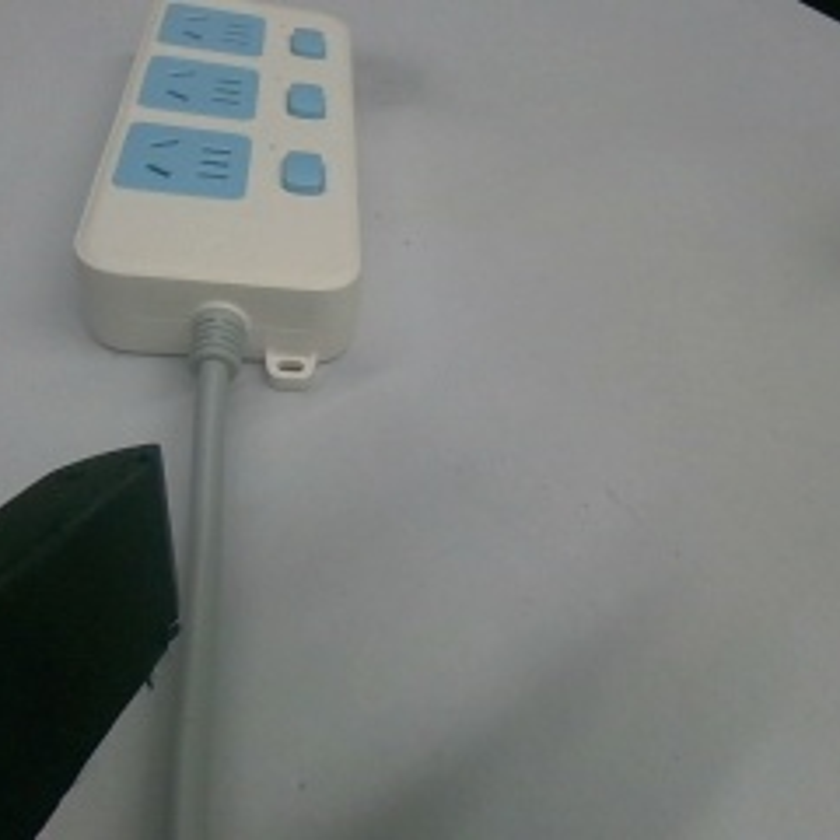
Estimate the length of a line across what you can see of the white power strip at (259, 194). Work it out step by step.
Actual size ≈ 6.8 cm
Opposite edges: (97, 181), (355, 202)
Size in pixels = √((355 - 97)² + (202 - 181)²) = 259 px
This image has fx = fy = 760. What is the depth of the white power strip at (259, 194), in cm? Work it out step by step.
Depth = focal length · actual size / size in pixels = 760 · 6.8 / 259 = 20.0 cm
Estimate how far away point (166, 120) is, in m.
0.223
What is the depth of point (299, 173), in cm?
21.7
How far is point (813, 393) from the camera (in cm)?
25.3
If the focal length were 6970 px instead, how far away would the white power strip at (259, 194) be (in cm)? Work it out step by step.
Depth = focal length · actual size / size in pixels = 6970 · 6.8 / 259 = 183.0 cm
